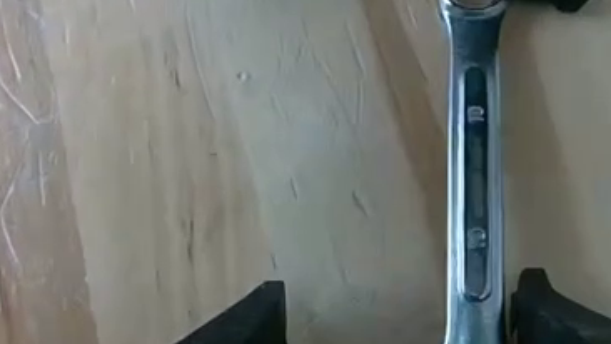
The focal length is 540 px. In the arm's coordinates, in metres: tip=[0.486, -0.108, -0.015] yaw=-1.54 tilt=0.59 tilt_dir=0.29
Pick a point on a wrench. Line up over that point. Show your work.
Wrench: pixel (471, 227)
Going straight down, the gripper lands at: (404, 309)
Gap right in the image ≈ 0.013 m
Gap up in the image ≈ 0.015 m
Image right, in the arm's axes = (cos(yaw), sin(yaw)) = (cos(-1.54), sin(-1.54)) = (0.031, -1.000)
Image up, in the arm's axes = (-sin(yaw), cos(yaw)) = (1.000, 0.031)
Move = gap right × image right + gap up × image up = 0.013 × (0.031, -1.000) + 0.015 × (1.000, 0.031) = (0.015, -0.013) m
New position = tip + move = (0.486, -0.108) + (0.015, -0.013) = (0.501, -0.121) m
Distance to move = √(0.015² + (-0.013)²) = 0.01985 m
Already lined up (within 0.02 m)? 0.01985 < 0.02, so yes
